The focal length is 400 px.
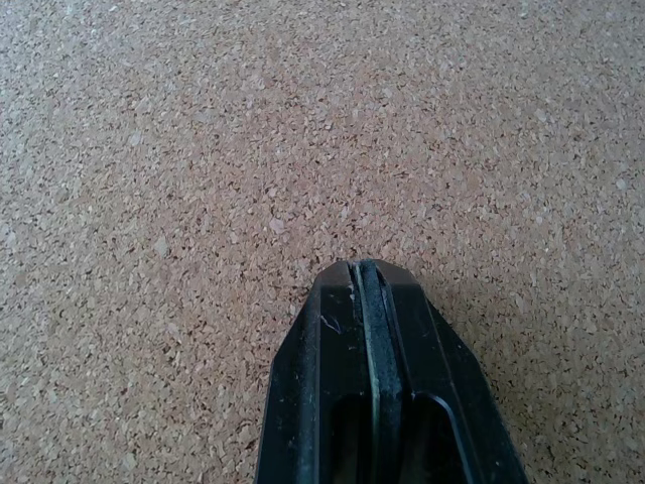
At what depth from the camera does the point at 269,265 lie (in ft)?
0.36

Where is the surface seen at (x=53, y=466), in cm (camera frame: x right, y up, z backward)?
(-6.4, -5.3, -9.3)

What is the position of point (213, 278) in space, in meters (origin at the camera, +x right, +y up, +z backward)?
(-0.030, -0.010, -0.108)

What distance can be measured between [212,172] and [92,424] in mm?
73

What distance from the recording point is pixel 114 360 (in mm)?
101

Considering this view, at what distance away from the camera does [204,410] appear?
0.10 m

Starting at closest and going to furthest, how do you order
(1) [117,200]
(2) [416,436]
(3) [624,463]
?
1. (2) [416,436]
2. (3) [624,463]
3. (1) [117,200]

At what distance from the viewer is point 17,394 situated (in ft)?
0.32

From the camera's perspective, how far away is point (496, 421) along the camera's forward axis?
0.06 meters

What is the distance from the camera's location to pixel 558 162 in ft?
0.38

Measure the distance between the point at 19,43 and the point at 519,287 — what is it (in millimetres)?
186

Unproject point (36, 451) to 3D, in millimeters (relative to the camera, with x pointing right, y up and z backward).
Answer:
(-69, -50, -94)

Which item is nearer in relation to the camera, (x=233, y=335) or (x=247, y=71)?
(x=233, y=335)

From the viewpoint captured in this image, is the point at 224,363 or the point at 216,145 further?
the point at 216,145

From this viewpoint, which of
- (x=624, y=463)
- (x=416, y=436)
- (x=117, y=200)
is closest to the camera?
(x=416, y=436)

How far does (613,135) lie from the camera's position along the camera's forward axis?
120 millimetres

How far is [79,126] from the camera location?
0.420 feet

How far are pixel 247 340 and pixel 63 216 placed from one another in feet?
0.22

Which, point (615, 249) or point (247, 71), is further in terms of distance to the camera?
point (247, 71)

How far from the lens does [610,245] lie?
4.23 inches

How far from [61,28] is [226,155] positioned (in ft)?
0.29

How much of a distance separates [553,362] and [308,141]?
0.296 feet
